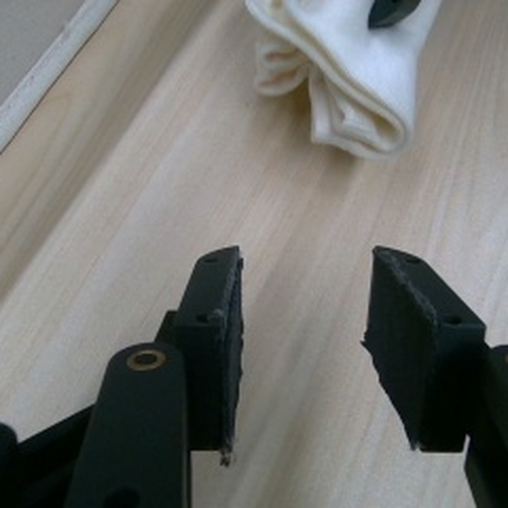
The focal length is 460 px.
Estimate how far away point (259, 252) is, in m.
0.17
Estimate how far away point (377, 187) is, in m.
0.18
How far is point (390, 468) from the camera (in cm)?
14.2
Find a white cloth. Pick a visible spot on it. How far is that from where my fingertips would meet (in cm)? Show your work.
Where the fingertips would meet: at (308, 280), depth ≈ 11.2 cm
White cloth: at (354, 62), depth ≈ 13.8 cm
Forward = object depth - fingertip depth = 13.8 - 11.2 = 2.6 cm
Right of the fingertips ≈ 1.6 cm
Down from the fingertips ≈ -6.4 cm
Straight-line distance = √(forward² + right² + down²) = √(2.6² + 1.6² + (-6.4)²) = 7.1 cm
